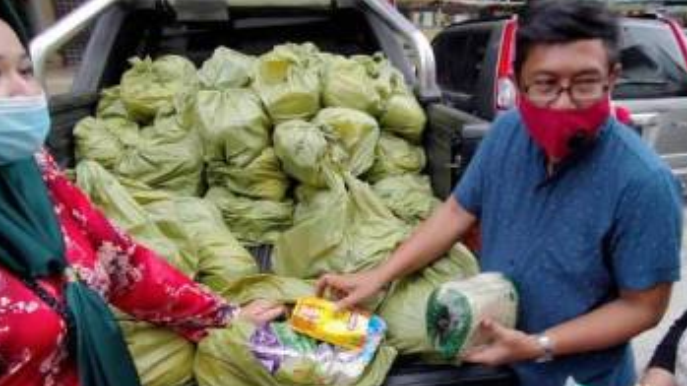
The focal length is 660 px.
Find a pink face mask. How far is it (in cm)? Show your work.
Pixel: (562, 125)
Opposite edges: (528, 128), (609, 117)
Size in pixels = sqrt((609 - 528)^2 + (128 - 117)^2) = 82 px
True size ≈ 14.0 cm
Distance from the camera = focal length * true size / size in pixels = 660 * 14.0 / 82 = 112.7 cm
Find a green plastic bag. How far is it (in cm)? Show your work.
Pixel: (282, 385)
Opposite edges: (195, 359), (382, 381)
Size in pixels = sqrt((382 - 195)^2 + (381 - 359)^2) = 188 px
True size ≈ 37.1 cm
Distance from the camera = focal length * true size / size in pixels = 660 * 37.1 / 188 = 130.2 cm
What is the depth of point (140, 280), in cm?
123.8
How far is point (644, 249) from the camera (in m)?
1.063
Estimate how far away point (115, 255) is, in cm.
119.8
